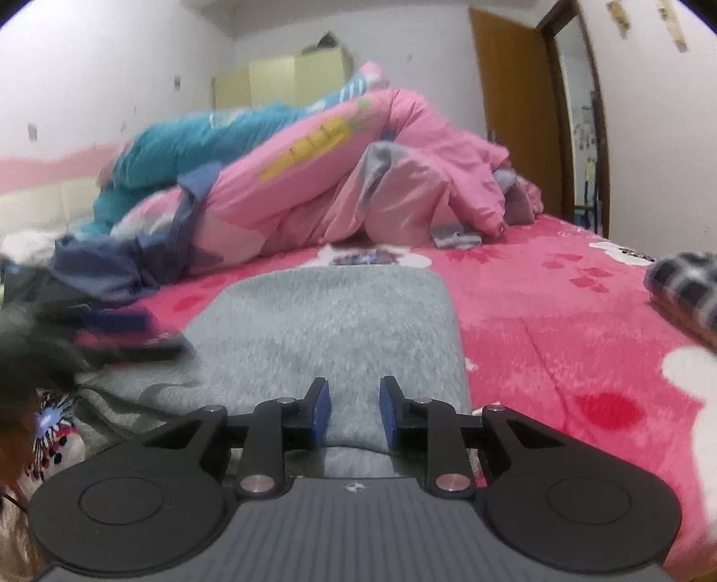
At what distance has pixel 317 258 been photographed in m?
0.651

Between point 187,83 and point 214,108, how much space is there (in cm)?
38.3

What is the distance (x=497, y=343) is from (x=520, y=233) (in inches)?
22.57

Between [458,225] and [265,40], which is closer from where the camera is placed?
[458,225]

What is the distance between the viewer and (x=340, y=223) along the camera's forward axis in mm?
695

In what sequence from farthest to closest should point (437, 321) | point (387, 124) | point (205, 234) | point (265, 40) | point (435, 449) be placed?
point (265, 40)
point (387, 124)
point (205, 234)
point (437, 321)
point (435, 449)

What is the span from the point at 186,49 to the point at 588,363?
2.865 meters

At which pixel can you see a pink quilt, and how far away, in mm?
(359, 170), 663 mm

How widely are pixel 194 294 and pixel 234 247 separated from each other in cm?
14.5

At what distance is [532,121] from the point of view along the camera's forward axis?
2.053m

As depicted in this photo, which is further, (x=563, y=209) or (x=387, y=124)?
(x=563, y=209)

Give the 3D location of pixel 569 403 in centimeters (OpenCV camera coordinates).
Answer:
(13.5, 6.2, 17.3)

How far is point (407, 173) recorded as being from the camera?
60.8 centimetres

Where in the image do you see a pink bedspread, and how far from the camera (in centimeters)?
(560, 323), 29.0 centimeters

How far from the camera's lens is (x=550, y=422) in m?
0.161

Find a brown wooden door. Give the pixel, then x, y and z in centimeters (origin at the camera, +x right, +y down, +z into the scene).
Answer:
[516, 112], at (119.9, -144.6, 199.6)

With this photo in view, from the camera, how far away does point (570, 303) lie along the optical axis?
0.335 m

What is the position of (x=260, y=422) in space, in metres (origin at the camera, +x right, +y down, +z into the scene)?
(-0.025, 0.030, 0.080)

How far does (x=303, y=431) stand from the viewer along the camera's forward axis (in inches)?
3.39

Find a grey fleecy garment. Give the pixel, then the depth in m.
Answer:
[341, 323], 0.200 m

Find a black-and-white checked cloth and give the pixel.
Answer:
[686, 287]

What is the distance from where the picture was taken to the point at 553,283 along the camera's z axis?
0.407 meters

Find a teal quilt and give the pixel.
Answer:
(193, 139)
